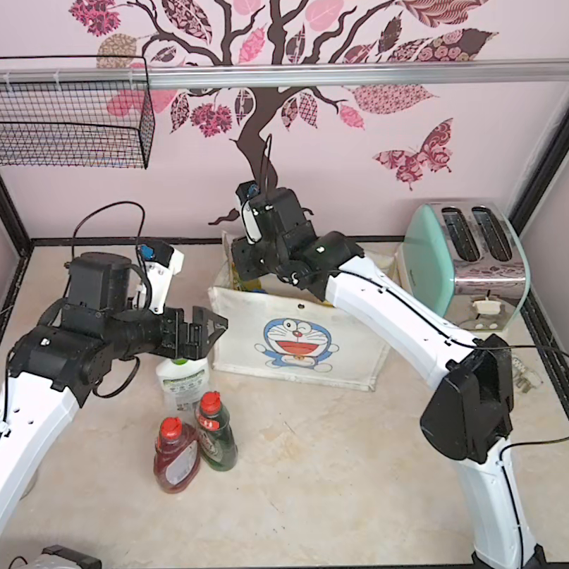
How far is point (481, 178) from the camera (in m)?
1.183
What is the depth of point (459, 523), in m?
0.832
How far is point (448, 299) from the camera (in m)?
0.950
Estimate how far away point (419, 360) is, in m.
0.569
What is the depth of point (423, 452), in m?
0.910
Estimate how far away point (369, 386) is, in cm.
98.2
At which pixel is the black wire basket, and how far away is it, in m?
(93, 111), 0.972 m
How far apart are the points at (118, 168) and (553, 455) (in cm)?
91.9
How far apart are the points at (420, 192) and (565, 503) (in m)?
0.689
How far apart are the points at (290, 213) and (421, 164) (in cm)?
61.8
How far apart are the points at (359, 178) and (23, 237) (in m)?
0.812
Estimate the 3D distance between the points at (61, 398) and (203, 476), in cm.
46.4
